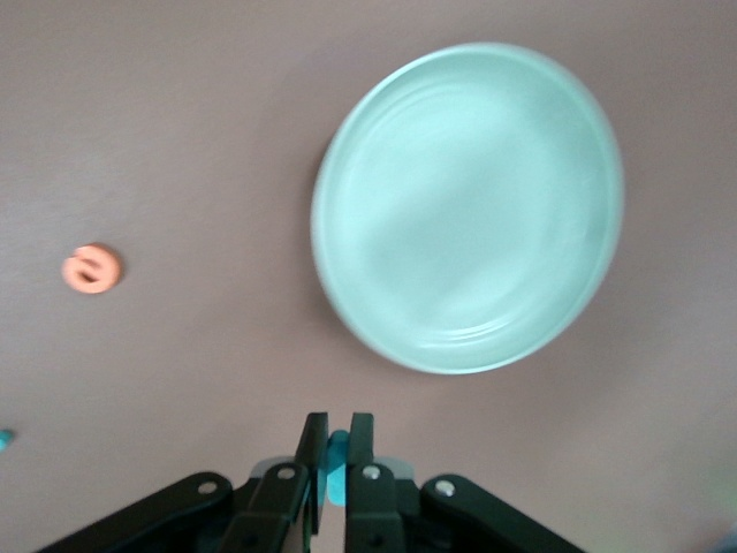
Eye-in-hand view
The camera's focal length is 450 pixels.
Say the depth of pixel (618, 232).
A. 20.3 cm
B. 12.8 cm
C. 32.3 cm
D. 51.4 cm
C
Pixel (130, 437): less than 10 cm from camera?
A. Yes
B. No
B
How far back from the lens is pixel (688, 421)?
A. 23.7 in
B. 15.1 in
B
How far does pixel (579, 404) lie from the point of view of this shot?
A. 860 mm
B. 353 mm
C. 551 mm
B
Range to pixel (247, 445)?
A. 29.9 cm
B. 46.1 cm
A
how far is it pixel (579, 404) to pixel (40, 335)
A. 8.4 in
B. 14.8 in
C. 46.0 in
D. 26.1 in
B
